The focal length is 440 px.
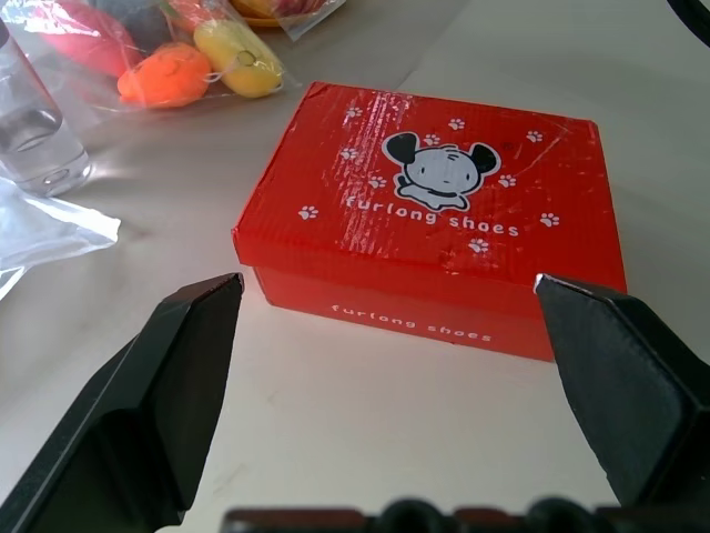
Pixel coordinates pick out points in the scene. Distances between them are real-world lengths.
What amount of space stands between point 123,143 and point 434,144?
25.4 cm

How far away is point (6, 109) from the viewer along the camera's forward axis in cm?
27.8

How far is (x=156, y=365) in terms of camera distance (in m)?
0.064

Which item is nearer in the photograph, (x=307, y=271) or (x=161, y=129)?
(x=307, y=271)

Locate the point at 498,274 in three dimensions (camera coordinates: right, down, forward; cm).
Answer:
(6.8, 0.3, 20.7)

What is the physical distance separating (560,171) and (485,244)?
74 millimetres

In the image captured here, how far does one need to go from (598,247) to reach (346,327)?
148mm

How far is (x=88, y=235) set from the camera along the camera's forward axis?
29.5 centimetres

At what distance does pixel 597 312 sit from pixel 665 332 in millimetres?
11

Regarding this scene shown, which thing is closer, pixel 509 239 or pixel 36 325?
pixel 509 239

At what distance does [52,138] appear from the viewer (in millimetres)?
305

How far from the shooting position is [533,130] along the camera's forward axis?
266mm

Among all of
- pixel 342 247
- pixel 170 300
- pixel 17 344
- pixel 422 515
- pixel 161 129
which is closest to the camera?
pixel 422 515

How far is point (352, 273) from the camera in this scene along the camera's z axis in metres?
0.226

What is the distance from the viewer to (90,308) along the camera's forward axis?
0.906 feet

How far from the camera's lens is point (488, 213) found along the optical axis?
22.9cm

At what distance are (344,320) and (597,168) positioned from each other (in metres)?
0.174

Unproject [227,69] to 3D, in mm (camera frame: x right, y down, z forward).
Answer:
(-107, -167, 363)

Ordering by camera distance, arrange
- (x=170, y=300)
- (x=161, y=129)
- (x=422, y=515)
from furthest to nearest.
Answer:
1. (x=161, y=129)
2. (x=170, y=300)
3. (x=422, y=515)

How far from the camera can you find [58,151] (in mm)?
310

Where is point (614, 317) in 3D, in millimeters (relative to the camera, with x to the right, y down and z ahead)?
(44, 8, 74)

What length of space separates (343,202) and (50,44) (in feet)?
0.906

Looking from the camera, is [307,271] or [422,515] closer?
[422,515]
